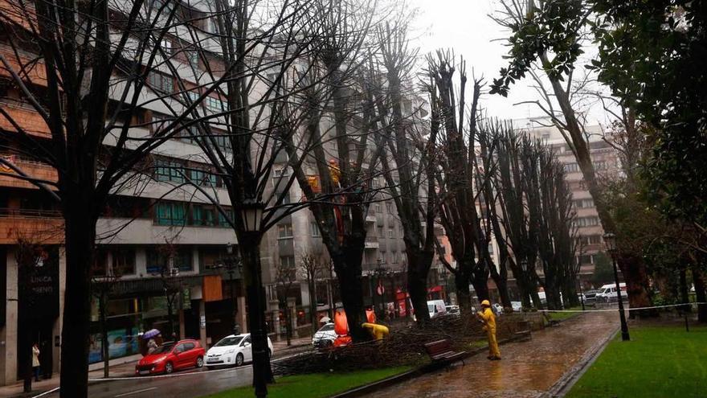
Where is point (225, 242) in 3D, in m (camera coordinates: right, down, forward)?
(-8.68, 2.94, 39.69)

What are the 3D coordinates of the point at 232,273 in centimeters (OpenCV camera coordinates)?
(-743, 459, 3600)

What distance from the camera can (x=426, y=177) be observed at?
23328mm

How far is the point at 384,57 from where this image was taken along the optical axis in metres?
18.2

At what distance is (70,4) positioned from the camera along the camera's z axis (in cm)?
852

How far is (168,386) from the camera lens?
18.6 meters

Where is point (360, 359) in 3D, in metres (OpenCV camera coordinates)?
(0.18, 4.21, 15.36)

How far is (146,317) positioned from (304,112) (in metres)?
25.5

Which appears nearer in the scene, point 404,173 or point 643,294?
point 404,173

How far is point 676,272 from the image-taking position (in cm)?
2462

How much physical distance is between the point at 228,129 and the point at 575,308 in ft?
143

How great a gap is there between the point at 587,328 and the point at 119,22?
24.0m

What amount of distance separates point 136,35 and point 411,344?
10.8 metres

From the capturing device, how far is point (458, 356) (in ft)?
50.0

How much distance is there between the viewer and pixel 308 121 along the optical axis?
15945 millimetres

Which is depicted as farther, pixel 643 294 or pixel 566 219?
pixel 566 219

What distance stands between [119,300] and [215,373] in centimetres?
1312

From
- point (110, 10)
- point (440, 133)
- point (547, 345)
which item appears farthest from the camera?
point (440, 133)

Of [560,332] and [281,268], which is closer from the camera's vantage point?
[560,332]

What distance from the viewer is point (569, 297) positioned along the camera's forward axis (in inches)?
2052

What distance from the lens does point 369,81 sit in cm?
1484

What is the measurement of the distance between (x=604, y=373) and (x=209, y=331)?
105ft

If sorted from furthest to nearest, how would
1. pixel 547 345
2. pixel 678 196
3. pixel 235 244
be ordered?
pixel 235 244 > pixel 547 345 > pixel 678 196
